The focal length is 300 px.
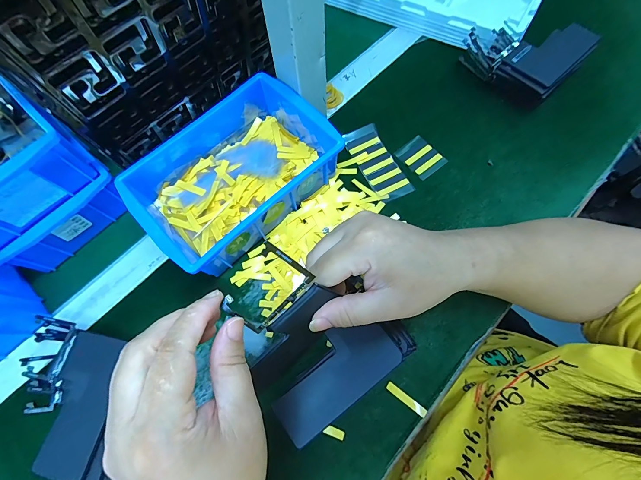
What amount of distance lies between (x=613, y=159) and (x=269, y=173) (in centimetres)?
39.8

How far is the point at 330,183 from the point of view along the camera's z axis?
0.351 m

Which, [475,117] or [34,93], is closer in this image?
[34,93]

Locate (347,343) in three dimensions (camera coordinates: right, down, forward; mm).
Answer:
(22, 85, 247)

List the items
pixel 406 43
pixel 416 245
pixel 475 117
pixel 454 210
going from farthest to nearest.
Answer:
pixel 406 43, pixel 475 117, pixel 454 210, pixel 416 245

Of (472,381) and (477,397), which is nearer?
(477,397)

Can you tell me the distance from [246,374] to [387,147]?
308 mm

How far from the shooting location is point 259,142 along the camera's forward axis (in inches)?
14.26

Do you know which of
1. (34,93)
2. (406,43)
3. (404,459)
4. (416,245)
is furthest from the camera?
(406,43)

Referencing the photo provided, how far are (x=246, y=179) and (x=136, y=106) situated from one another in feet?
0.407

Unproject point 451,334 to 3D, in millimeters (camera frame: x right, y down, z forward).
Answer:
(128, 92, 293)

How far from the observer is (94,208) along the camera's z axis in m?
0.324

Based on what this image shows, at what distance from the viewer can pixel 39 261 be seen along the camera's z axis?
12.41 inches

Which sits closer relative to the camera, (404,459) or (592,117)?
(404,459)

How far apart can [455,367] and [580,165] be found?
0.924ft

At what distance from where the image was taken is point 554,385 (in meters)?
0.215

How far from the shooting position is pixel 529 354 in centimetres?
34.8

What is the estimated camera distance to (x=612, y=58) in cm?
39.9

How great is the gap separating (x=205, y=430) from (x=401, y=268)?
0.423 feet

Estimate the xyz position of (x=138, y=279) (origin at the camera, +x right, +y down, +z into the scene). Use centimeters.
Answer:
(-19.8, 4.3, 32.9)

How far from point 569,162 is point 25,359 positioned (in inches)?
24.55

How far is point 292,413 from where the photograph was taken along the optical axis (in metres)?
0.232

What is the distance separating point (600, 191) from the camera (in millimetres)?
1015
